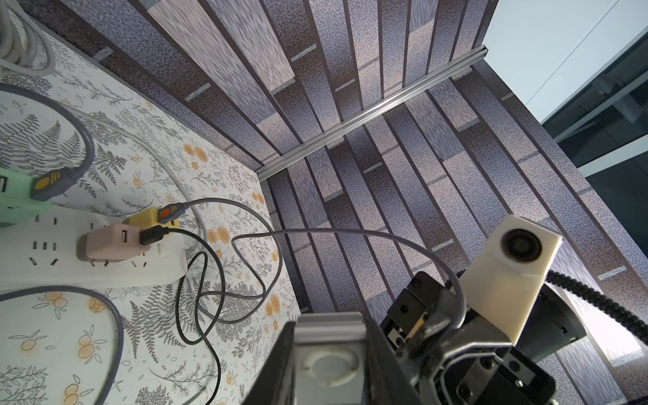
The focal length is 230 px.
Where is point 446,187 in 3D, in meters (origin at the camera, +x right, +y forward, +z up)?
(0.396, 0.757, 0.044)

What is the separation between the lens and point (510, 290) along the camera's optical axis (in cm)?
16.0

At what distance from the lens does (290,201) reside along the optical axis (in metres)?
0.887

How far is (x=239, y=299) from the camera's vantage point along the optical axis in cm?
47.3

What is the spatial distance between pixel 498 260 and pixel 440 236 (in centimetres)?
61.0

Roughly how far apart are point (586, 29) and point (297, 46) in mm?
1969

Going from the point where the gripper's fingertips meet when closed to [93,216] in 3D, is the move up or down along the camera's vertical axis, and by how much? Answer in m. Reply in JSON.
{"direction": "up", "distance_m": 0.034}

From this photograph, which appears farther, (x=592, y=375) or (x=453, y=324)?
(x=592, y=375)

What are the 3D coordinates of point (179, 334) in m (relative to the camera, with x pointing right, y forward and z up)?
(-0.209, 0.320, -0.176)

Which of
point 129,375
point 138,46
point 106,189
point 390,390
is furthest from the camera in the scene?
point 138,46

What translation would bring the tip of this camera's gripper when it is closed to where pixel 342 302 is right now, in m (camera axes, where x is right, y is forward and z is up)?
(0.051, 0.661, -0.265)

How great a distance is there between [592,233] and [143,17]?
114.9cm

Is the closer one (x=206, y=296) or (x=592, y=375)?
(x=206, y=296)

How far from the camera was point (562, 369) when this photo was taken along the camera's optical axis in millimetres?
596

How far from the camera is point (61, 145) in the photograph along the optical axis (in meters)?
0.283

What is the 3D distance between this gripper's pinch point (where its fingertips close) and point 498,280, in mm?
143

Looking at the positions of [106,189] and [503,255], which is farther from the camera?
[106,189]

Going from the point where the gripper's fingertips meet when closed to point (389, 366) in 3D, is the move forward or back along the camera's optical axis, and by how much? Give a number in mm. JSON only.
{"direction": "back", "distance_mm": 24}

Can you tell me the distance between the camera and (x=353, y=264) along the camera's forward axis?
0.776m

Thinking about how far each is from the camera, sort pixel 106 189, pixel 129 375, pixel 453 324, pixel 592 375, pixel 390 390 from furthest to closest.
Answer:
pixel 592 375
pixel 106 189
pixel 129 375
pixel 453 324
pixel 390 390

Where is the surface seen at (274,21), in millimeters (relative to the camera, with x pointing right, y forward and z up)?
(-113, 487, 361)

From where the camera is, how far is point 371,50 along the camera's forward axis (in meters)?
0.658

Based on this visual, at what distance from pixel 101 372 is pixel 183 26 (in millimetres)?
512

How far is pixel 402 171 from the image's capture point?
2.641ft

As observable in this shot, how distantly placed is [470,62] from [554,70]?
148.0cm

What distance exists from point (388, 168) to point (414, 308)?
67.1 centimetres

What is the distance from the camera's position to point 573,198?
66.1 centimetres
